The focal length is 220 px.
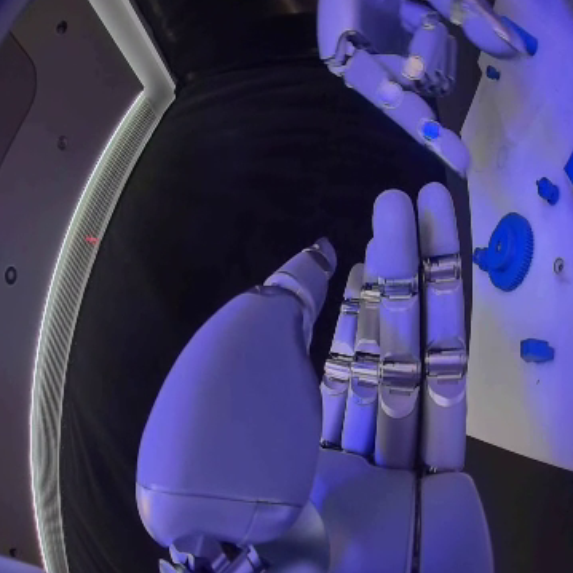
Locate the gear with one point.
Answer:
[508, 248]

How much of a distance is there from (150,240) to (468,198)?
1.035 m

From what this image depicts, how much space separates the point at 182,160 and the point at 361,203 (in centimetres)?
83.6

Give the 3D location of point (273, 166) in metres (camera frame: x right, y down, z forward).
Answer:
(-0.048, -0.344, 0.749)

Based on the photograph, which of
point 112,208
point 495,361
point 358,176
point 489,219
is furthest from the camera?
point 112,208

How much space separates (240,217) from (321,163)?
309 mm

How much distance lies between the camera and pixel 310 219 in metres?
0.649

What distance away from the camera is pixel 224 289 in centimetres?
66.6

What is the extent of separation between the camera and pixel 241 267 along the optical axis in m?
0.670

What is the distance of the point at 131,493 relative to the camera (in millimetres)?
547

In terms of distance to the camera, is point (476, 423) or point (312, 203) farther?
point (312, 203)

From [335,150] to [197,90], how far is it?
1082 mm

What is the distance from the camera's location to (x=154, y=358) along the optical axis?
67.6cm

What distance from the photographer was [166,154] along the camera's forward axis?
101.1cm

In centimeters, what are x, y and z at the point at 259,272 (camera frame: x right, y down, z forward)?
(-8.0, -3.5, 64.8)

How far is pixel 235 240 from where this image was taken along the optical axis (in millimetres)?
705

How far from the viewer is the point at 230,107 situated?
954 mm

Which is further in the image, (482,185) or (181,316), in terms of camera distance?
(181,316)
